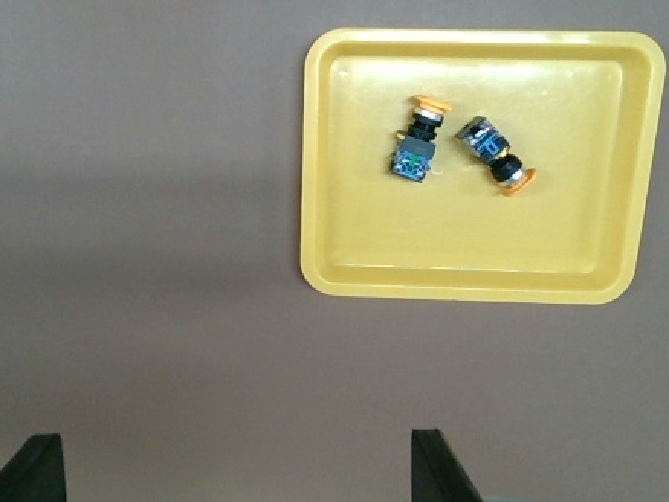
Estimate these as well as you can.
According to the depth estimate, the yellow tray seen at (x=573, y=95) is 57.1 cm from the camera.
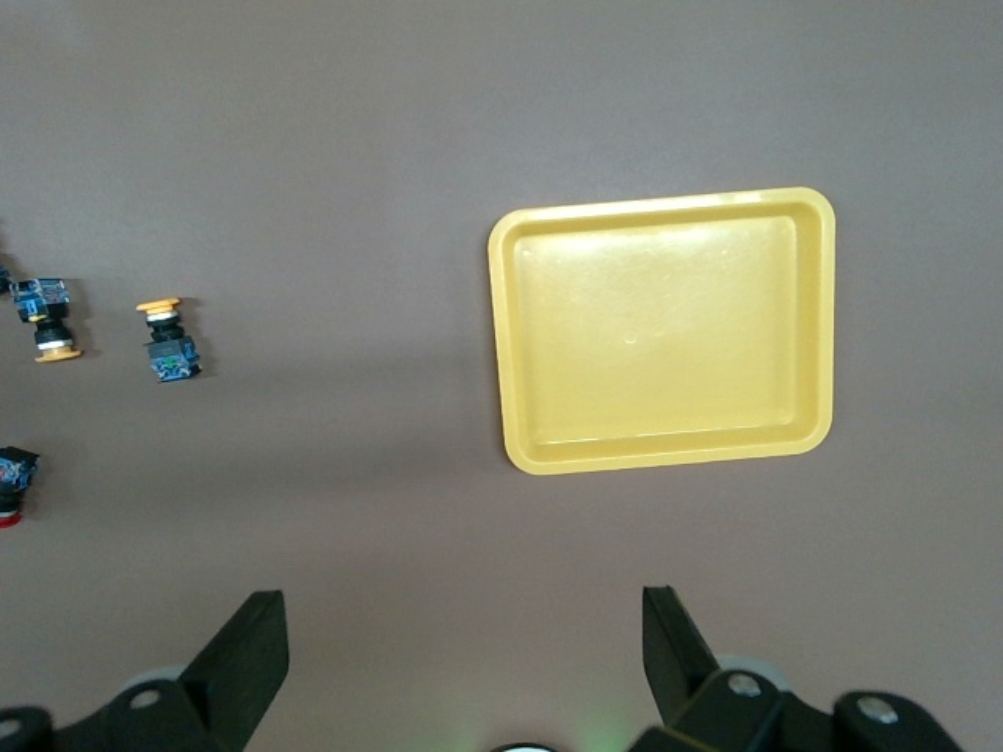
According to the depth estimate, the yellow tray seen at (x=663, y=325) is 61.4 cm from the camera.
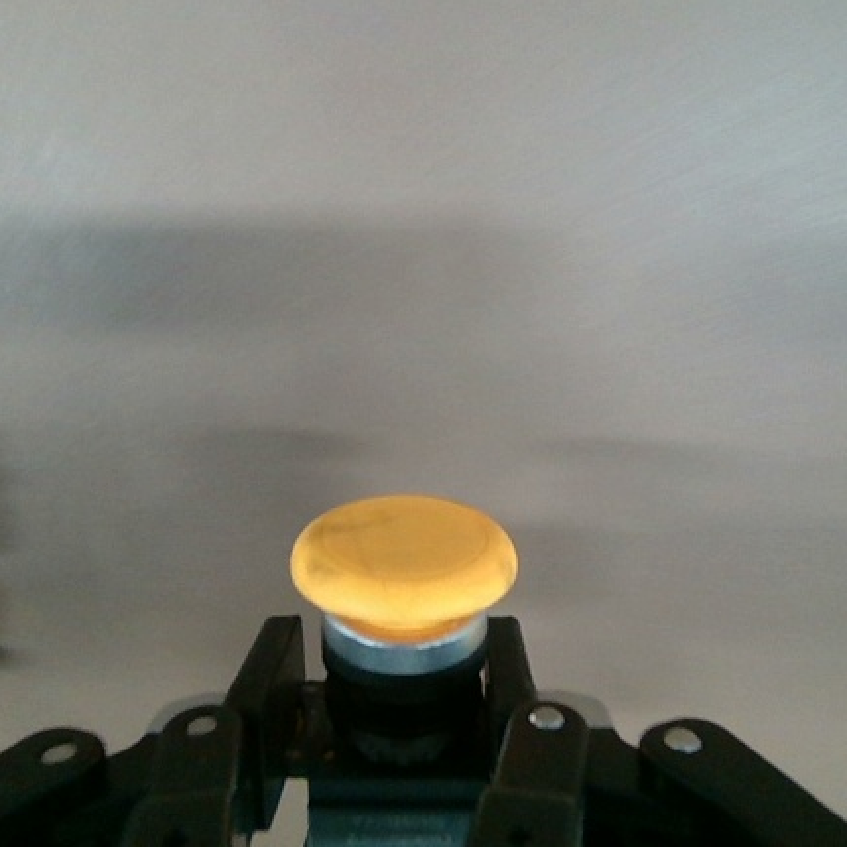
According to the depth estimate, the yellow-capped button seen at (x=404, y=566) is 12.7 cm from the camera.
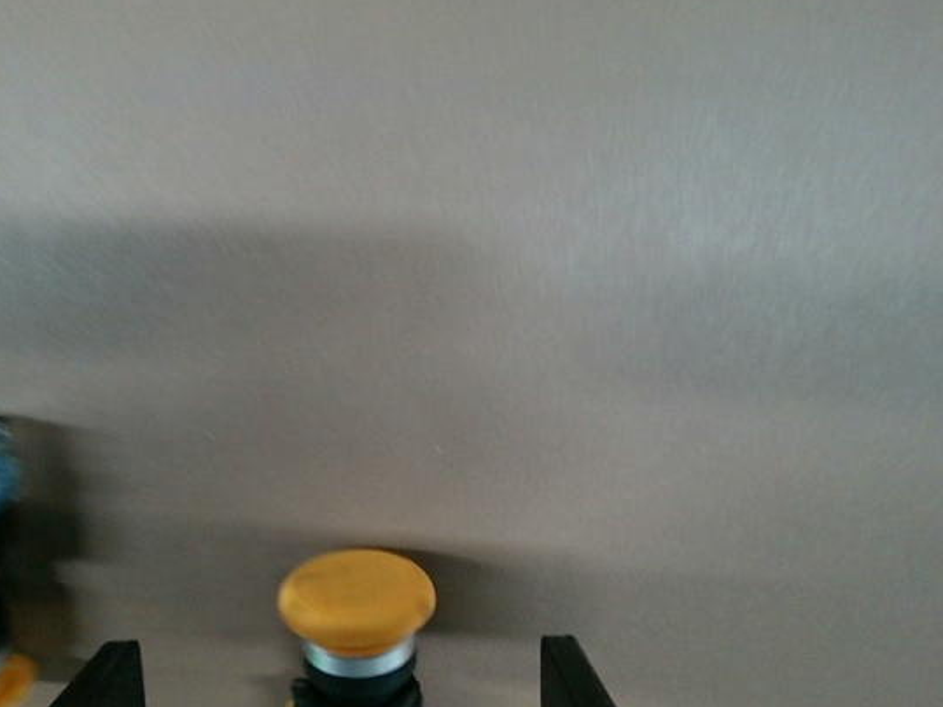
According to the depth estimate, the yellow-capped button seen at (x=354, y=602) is 16.1 cm from the camera.
